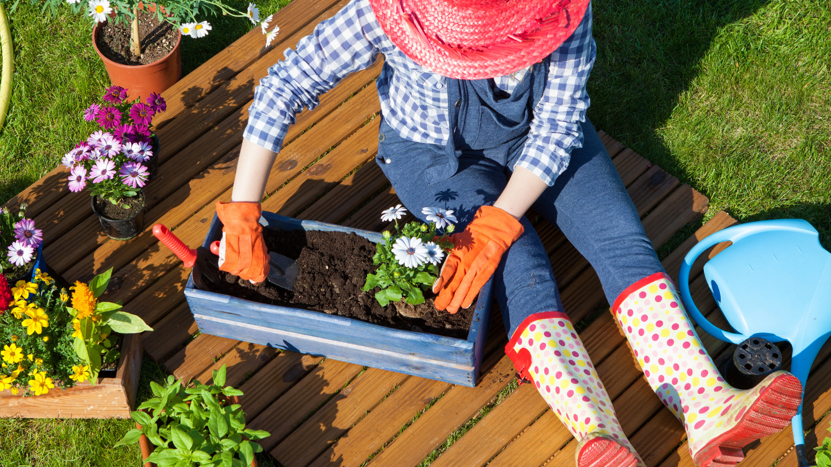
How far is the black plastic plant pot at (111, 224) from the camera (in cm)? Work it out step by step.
Edge pixels: (90, 203), (145, 203)
Physical span: about 21.6 cm
Span in the image = 145 - 90 = 55 px
Focal length: about 780 px
Depth = focal length * physical span / span in the image = 780 * 21.6 / 55 = 306.3 cm
